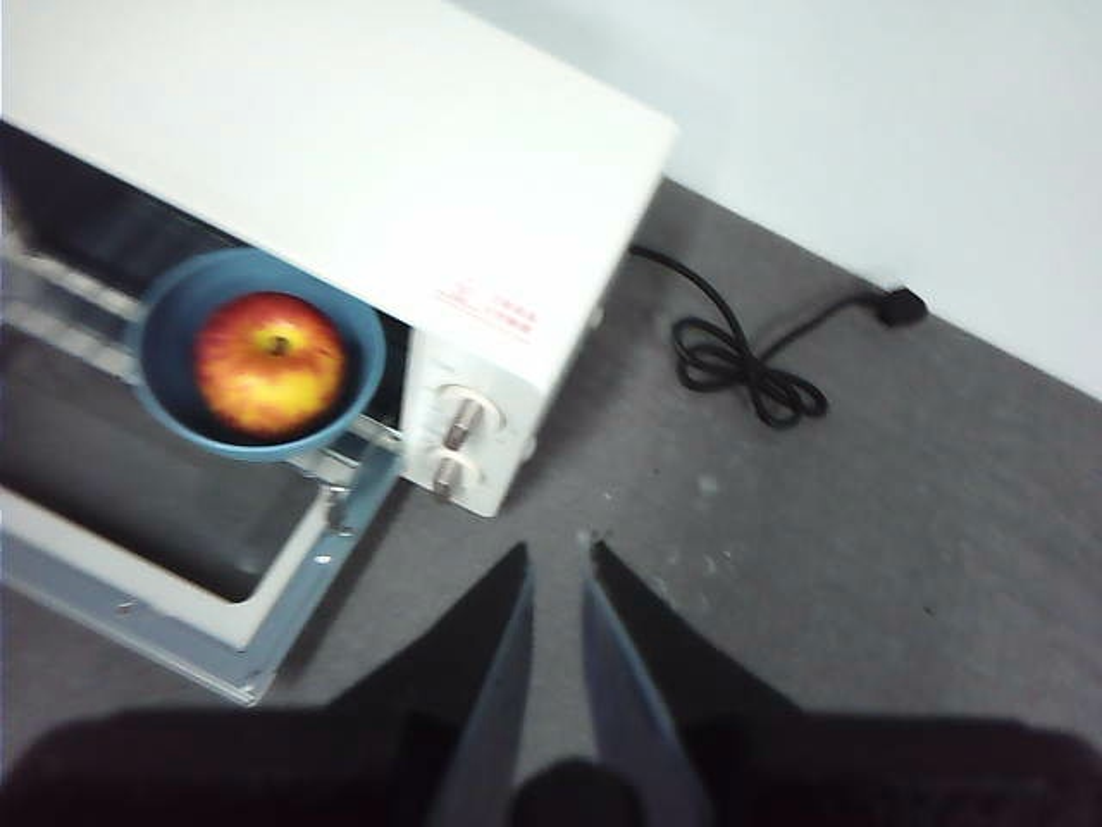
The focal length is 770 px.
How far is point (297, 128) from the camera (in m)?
0.37
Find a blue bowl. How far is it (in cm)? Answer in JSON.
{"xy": [209, 279], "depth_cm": 40.5}
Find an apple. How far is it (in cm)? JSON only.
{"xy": [269, 352], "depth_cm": 38.2}
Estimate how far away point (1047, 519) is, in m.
0.65
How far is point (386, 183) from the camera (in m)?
0.37
